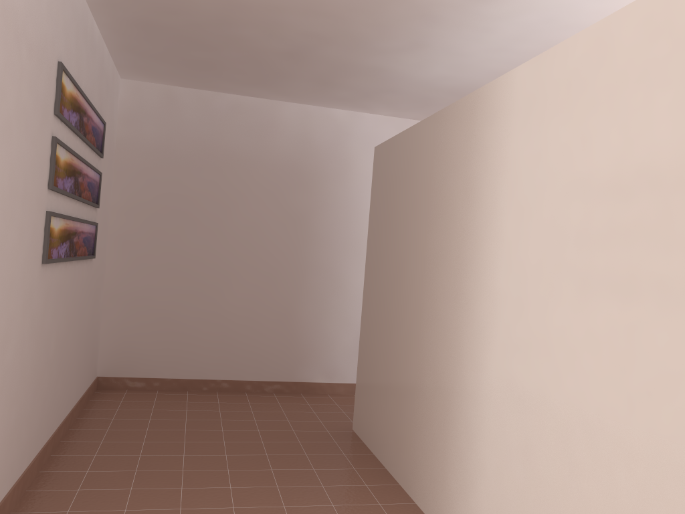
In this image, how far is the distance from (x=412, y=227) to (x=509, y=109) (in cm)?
109

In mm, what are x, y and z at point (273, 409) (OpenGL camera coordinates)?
(-532, -1170, -4560)

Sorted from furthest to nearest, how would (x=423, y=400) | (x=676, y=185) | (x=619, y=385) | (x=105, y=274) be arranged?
(x=105, y=274) > (x=423, y=400) > (x=619, y=385) > (x=676, y=185)

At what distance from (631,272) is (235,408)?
11.4 ft

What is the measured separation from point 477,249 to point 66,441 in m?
2.64

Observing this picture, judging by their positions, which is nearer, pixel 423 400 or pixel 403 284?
pixel 423 400

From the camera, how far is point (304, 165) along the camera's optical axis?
16.8 feet

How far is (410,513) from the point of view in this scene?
285 cm

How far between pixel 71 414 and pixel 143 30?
243cm

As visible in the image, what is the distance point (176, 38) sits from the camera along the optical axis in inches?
147

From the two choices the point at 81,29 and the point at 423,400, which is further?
the point at 81,29

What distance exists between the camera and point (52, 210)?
2.89 m

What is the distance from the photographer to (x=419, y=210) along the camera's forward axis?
3.24m

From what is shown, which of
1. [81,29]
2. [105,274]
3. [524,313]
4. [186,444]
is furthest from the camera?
[105,274]

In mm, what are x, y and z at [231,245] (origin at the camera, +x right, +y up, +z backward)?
(-938, 99, -4994)

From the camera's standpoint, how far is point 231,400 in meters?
4.72

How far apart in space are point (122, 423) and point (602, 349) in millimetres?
3201

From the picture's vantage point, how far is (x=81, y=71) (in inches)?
130

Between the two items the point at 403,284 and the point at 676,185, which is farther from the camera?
the point at 403,284

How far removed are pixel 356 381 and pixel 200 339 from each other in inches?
59.6

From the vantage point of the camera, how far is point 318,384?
5182 millimetres

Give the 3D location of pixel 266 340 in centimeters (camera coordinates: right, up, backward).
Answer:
(-65, -71, -508)

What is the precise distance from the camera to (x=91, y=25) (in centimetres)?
345
